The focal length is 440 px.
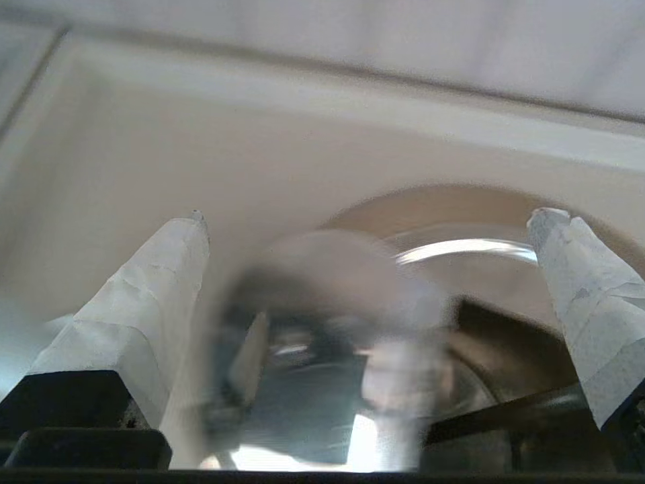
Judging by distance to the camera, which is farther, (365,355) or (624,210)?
(624,210)

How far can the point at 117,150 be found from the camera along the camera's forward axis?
0.30 m

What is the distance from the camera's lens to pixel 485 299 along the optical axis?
260mm

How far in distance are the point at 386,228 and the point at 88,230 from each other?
0.611 ft

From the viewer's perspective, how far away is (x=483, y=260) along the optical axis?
0.892ft

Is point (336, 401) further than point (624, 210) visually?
No

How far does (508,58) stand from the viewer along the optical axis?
0.28 m

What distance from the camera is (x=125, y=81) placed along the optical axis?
330 mm

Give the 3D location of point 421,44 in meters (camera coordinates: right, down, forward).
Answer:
(0.064, -0.128, 0.281)

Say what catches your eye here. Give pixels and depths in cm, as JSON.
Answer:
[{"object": "blurred lid", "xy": [318, 376], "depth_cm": 20.4}]

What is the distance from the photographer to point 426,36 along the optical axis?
27.6 cm

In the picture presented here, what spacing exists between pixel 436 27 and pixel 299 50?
0.09 meters

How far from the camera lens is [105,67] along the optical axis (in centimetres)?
32.5

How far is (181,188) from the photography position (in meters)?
0.29

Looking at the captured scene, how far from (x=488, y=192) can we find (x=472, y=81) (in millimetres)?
77

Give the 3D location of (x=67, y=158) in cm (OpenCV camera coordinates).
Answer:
(-17.4, -5.7, 30.0)

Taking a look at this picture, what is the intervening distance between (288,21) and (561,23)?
16.6 cm
